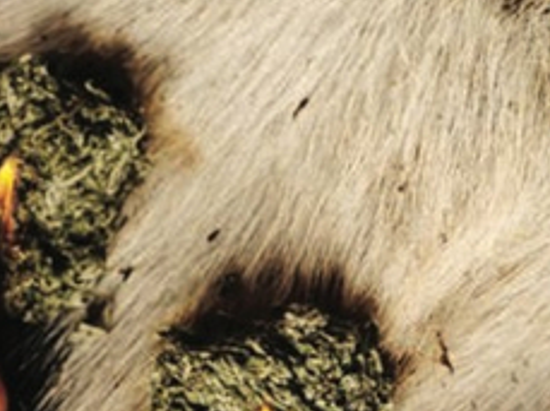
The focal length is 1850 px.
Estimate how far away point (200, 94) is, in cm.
46.0
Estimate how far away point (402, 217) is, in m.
0.463
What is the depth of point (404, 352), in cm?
46.7
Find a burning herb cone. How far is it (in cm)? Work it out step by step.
Position in the image: (44, 179)
Edges: (25, 56), (63, 313)
Size in the image = √((63 - 25)² + (313 - 56)²) = 260 px
Physical size ≈ 6.3 cm
Distance from the camera = focal length · physical size / size in the image = 1850 · 6.3 / 260 = 44.8 cm
